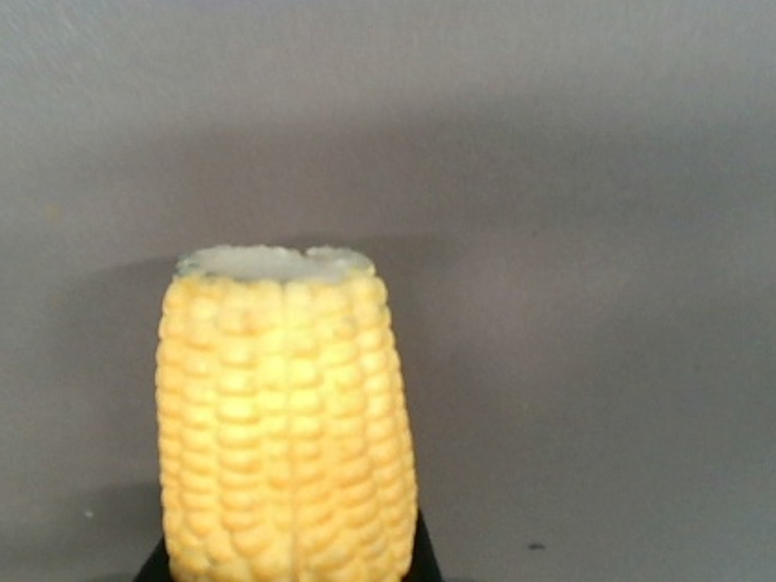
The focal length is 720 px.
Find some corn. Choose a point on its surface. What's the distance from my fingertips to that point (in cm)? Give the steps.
Where the fingertips would meet: pixel (304, 547), depth ≈ 16.4 cm
Corn: pixel (283, 422), depth ≈ 11.5 cm
Forward = object depth - fingertip depth = 11.5 - 16.4 = -4.9 cm
Right of the fingertips ≈ 0.0 cm
Down from the fingertips ≈ -3.8 cm
Total distance = sqrt(forward^2 + right^2 + down^2) = sqrt((-4.9)^2 + 0.0^2 + (-3.8)^2) = 6.2 cm
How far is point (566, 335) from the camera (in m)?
0.161
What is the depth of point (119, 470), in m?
0.159
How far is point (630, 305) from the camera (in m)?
0.161
